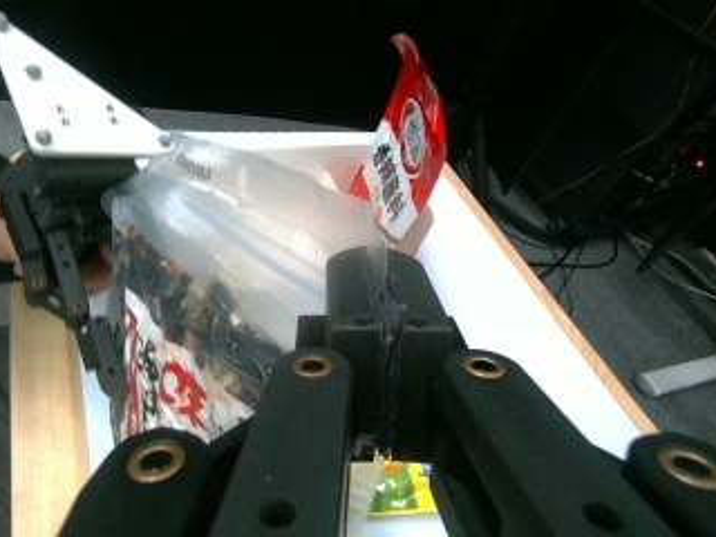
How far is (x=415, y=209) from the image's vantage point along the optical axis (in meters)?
0.44

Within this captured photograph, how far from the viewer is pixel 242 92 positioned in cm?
147.7

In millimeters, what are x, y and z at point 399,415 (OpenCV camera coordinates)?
(7, 24, 81)

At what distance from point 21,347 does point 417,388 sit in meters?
0.42

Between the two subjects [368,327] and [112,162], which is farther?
[112,162]

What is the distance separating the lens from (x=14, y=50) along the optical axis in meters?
0.20

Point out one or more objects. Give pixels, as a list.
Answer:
- bag (218,291)

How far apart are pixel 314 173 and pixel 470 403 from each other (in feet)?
1.60

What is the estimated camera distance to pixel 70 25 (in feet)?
3.79

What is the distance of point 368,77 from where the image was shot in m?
1.57

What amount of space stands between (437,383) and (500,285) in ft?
1.79

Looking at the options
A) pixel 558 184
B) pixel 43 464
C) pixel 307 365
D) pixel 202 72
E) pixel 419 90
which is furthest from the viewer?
pixel 558 184

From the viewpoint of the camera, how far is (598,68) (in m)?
1.43

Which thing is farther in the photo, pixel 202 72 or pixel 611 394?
pixel 202 72

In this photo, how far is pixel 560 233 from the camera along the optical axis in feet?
5.94

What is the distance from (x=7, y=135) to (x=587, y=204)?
1798 millimetres

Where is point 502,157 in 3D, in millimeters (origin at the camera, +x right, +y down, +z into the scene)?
(505, -391, 1755)

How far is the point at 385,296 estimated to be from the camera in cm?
9.0
